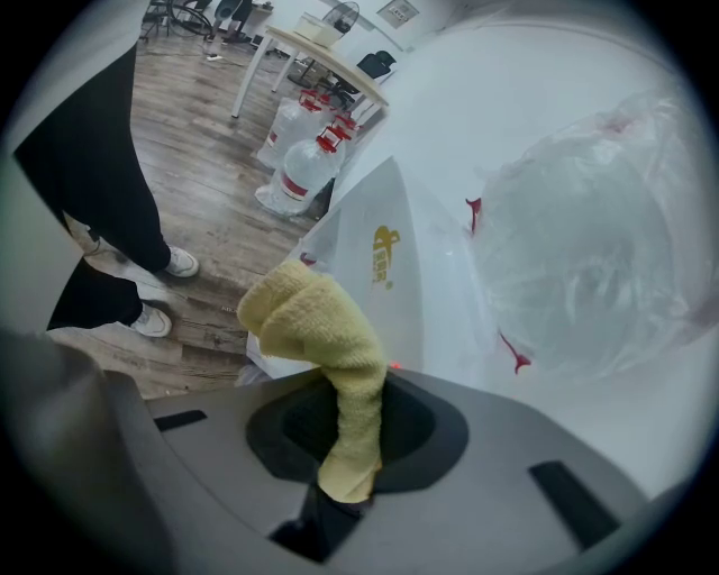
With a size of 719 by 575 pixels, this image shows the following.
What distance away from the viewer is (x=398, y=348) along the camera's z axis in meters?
0.105

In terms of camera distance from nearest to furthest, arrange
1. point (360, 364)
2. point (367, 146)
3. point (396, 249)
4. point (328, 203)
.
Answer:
point (360, 364) < point (396, 249) < point (367, 146) < point (328, 203)

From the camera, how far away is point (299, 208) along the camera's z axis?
0.933m

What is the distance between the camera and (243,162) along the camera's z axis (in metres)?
0.818

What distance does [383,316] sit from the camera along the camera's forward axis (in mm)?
120

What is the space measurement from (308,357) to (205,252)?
0.885 m

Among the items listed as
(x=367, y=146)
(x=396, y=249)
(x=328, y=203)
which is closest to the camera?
(x=396, y=249)

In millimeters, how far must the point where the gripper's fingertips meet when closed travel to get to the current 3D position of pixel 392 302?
50

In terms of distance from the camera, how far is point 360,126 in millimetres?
928

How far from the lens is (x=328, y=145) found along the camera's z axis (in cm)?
63.0

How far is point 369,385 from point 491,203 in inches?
7.98

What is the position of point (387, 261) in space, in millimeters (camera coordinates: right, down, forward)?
(20, -18, 131)

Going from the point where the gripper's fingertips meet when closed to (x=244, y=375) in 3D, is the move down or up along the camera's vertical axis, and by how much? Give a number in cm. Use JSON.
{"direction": "down", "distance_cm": 32.8}

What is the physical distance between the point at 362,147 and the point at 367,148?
0.123 metres

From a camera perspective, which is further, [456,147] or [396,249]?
[456,147]

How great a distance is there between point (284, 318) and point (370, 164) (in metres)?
1.043

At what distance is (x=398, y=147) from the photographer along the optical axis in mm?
696

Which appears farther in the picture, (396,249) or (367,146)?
(367,146)

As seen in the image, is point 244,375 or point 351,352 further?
point 244,375

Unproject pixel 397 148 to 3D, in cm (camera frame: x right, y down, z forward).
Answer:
(17.3, -66.3, 70.0)

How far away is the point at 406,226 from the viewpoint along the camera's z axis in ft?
0.413

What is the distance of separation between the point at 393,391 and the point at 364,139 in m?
1.514

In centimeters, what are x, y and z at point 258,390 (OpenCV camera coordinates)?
(-4.9, 5.1, 6.7)

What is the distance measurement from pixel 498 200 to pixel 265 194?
1082 mm

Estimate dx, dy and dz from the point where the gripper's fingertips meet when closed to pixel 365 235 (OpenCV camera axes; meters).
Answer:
(0.011, -0.101, 0.056)

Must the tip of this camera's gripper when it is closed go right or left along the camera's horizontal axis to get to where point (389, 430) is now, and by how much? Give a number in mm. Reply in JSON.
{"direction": "right", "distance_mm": 23}

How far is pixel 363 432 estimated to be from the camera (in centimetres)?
8.2
